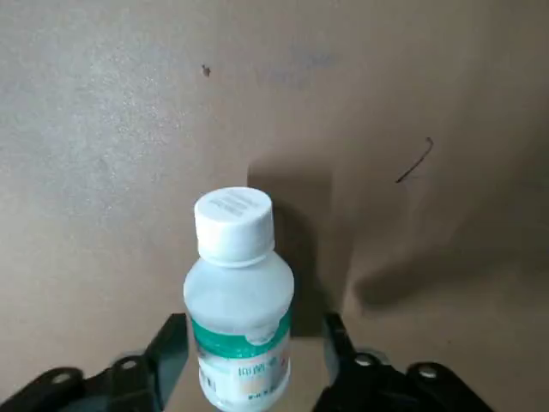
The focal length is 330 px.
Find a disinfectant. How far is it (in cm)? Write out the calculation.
Location: (238, 285)
Endpoints: (184, 299), (291, 299)
Span in the image = 291 − 184 = 107 px
Actual span ≈ 4.2 cm
Depth = focal length × actual span ÷ span in the image = 330 × 4.2 ÷ 107 = 13.0 cm
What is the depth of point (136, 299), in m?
0.190
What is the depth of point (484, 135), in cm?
11.5
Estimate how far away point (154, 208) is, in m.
0.156
